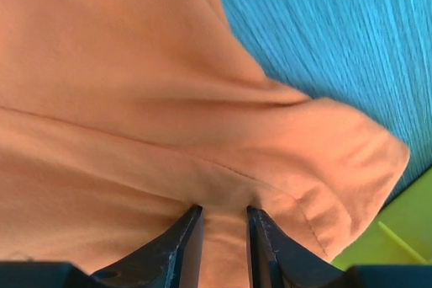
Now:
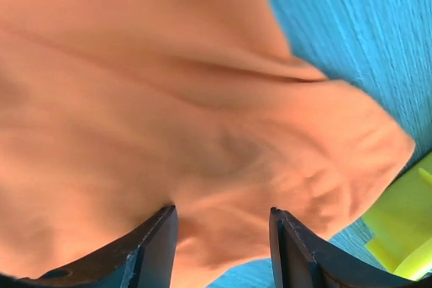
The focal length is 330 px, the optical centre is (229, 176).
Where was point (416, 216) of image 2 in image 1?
hidden
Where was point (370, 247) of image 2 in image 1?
out of view
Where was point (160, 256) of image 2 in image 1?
on the gripper
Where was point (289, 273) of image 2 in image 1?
on the gripper
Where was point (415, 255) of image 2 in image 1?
out of view
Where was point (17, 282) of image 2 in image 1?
on the gripper
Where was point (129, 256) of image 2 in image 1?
on the gripper
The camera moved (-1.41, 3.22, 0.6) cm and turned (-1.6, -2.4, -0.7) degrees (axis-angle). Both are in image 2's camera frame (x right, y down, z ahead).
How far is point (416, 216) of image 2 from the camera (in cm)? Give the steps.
In image 1: hidden, so can't triangulate
Depth ≈ 21.4 cm
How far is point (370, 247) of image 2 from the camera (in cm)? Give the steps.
In image 1: out of view, so can't triangulate
Depth ≈ 25.5 cm
